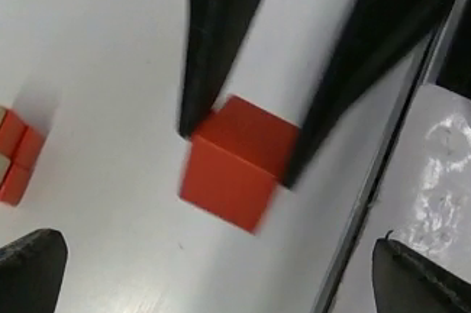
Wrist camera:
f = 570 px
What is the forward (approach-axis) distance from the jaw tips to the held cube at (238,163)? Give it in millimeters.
35
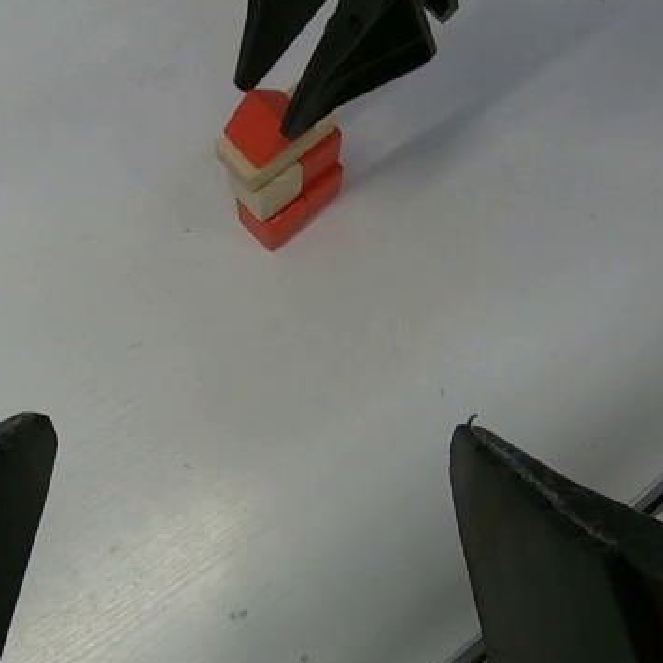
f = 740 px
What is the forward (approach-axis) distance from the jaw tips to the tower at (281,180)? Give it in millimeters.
237
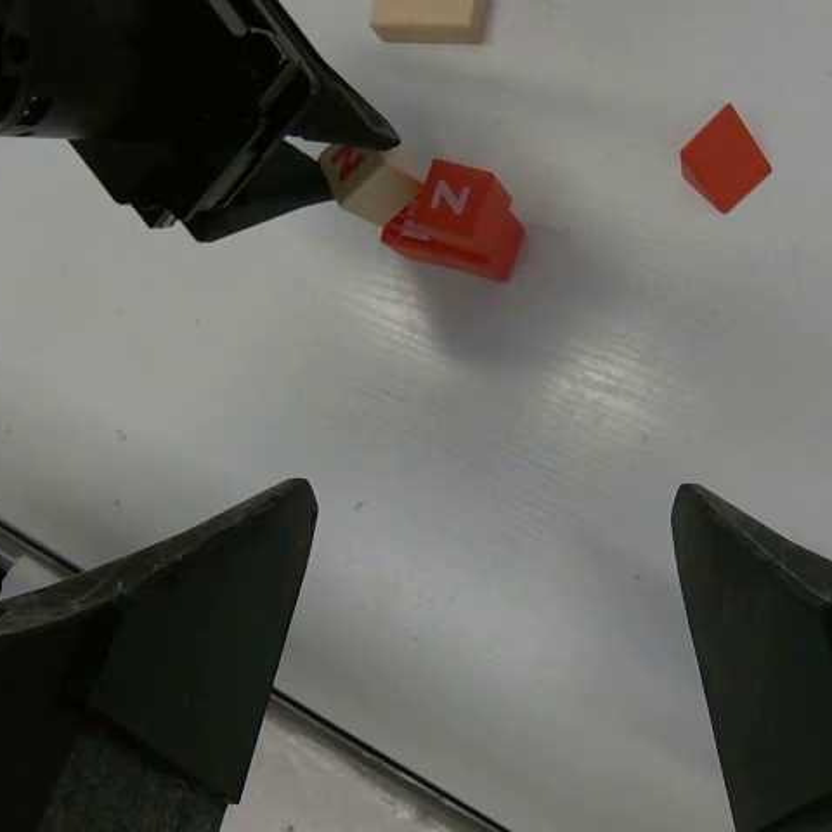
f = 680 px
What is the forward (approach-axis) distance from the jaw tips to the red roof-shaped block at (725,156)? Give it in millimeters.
198
